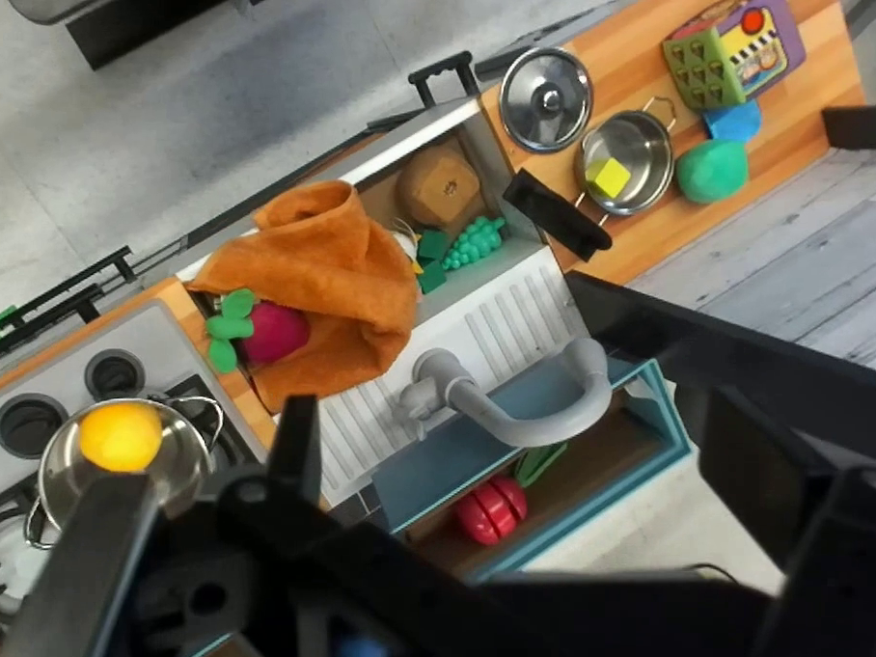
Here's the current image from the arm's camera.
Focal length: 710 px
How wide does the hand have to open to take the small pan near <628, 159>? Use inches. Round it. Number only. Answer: 4
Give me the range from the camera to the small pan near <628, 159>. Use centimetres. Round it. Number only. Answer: 68
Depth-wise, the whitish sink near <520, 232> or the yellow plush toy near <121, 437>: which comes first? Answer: yellow plush toy
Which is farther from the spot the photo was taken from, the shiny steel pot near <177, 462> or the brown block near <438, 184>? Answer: brown block
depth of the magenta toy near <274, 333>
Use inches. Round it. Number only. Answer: 26
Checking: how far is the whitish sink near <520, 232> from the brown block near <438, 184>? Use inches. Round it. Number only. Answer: 4
